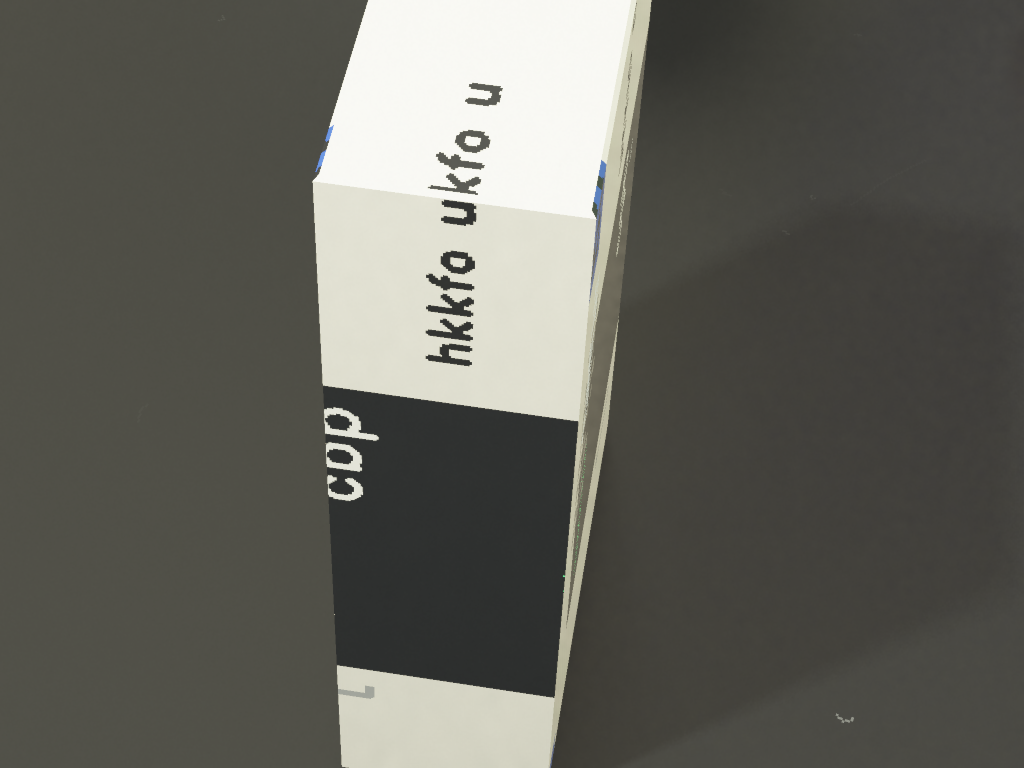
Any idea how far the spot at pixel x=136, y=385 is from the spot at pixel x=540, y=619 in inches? The distance separating the spot at pixel x=136, y=385 and the spot at pixel x=540, y=619 is roughly 5.8 inches.
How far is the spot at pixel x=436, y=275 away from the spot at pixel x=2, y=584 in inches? Going straight from the spot at pixel x=436, y=275 to the spot at pixel x=2, y=584 covers 6.9 inches.
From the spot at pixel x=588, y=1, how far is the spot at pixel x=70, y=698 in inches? The actual distance between the spot at pixel x=588, y=1 and the spot at pixel x=70, y=698 is close to 7.4 inches.
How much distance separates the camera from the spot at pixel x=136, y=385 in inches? The spot at pixel x=136, y=385 is at a depth of 19.5 inches.
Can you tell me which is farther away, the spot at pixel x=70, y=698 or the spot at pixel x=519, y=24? Looking at the spot at pixel x=70, y=698 and the spot at pixel x=519, y=24, the one further back is the spot at pixel x=70, y=698.
